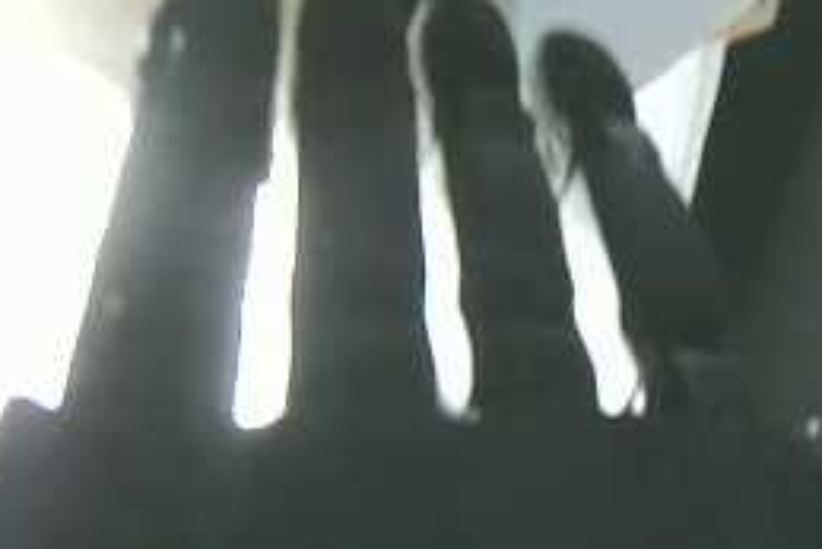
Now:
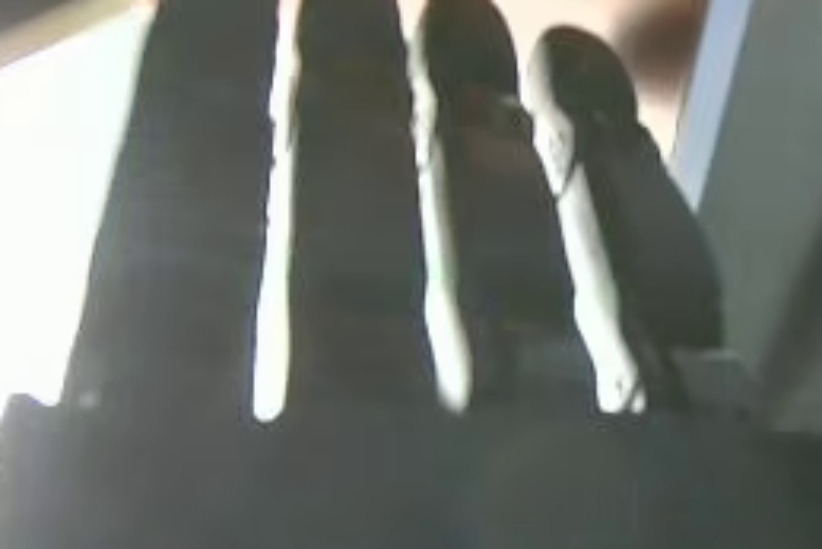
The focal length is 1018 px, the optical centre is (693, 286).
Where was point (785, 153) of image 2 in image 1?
out of view
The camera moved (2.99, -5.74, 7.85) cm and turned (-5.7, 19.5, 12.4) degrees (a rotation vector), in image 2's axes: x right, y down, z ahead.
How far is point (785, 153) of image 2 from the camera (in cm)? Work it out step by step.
Same point in image 1: out of view, so can't triangulate
Depth by eye ≈ 104.3 cm
